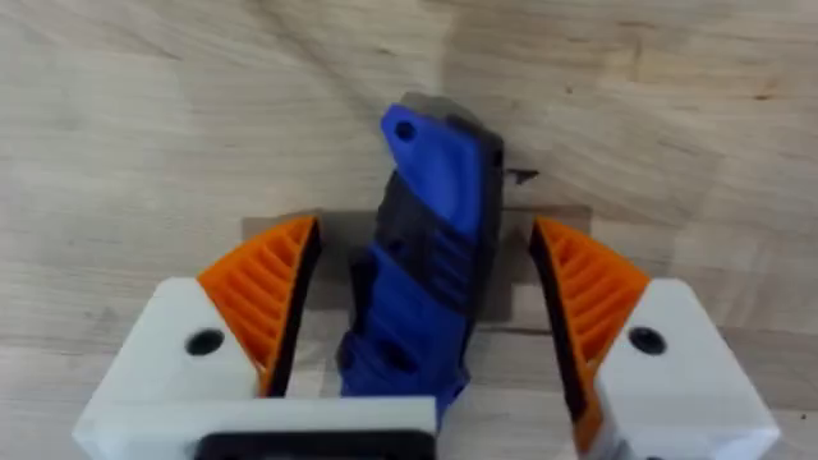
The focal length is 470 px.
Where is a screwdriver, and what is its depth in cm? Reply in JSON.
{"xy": [428, 256], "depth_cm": 16.6}
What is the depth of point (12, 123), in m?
0.186
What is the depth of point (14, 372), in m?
0.224
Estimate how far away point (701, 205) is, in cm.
20.0
